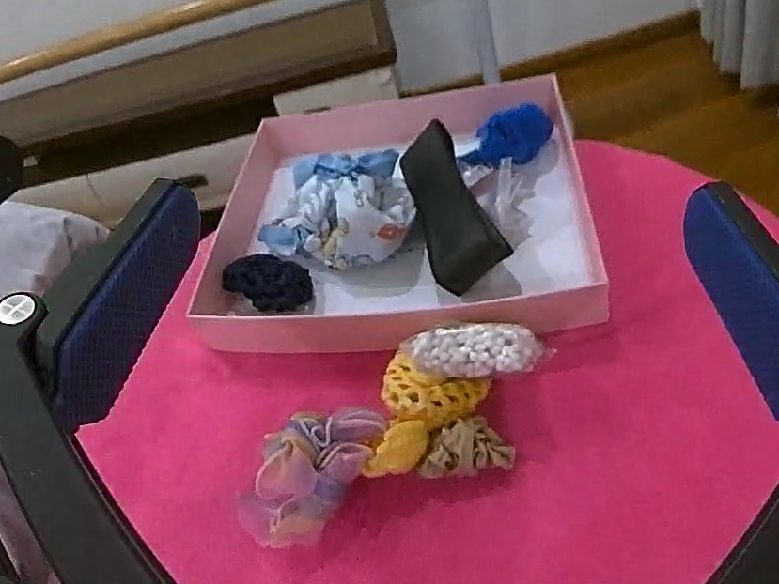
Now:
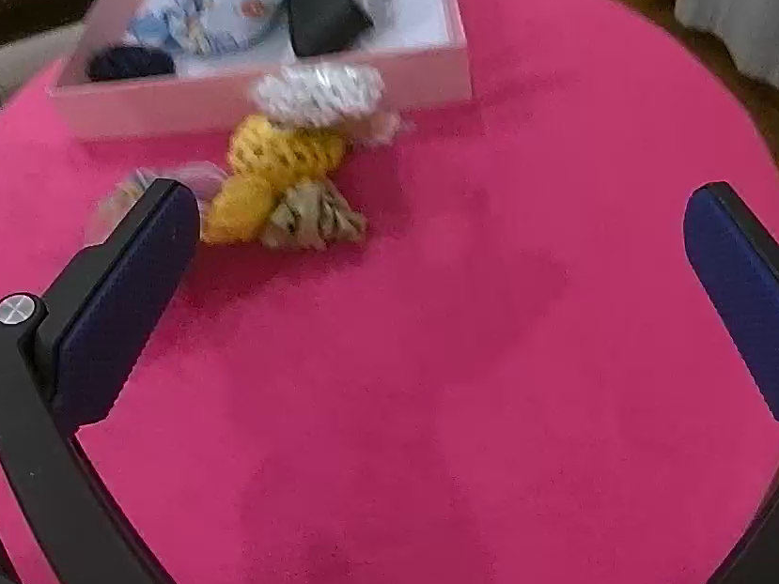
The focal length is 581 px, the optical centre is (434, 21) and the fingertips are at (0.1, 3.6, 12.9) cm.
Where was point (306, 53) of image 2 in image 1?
[448, 284]
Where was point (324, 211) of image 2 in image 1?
[478, 449]
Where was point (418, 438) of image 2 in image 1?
out of view
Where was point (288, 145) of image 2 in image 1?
[440, 387]
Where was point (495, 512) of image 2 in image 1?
out of view
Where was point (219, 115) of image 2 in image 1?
[364, 342]
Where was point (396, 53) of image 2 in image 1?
[540, 295]
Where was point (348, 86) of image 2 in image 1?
[501, 347]
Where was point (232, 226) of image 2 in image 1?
[393, 466]
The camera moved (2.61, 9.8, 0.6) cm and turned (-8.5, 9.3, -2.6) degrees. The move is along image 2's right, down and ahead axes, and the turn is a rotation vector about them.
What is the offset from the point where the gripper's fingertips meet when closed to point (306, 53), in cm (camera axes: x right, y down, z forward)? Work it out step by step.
Match in image 1: (448, 284)
Lens distortion: too large to triangulate
Depth by eye ≈ 37.4 cm
Right of the camera ≈ -8.4 cm
Down from the camera ≈ 2.1 cm
From the fingertips = (right, down, depth) - fingertips = (-8.4, 2.1, 37.4) - (0.1, 3.6, 12.9) = (-8.5, -1.5, 24.5) cm
Between the fingers? no
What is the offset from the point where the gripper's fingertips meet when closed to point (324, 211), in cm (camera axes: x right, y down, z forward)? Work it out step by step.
Match in image 1: (478, 449)
Lens distortion: too large to triangulate
Depth by eye ≈ 28.1 cm
Right of the camera ≈ -5.6 cm
Down from the camera ≈ 9.6 cm
From the fingertips = (right, down, depth) - fingertips = (-5.6, 9.6, 28.1) - (0.1, 3.6, 12.9) = (-5.7, 6.0, 15.2) cm
Between the fingers? no
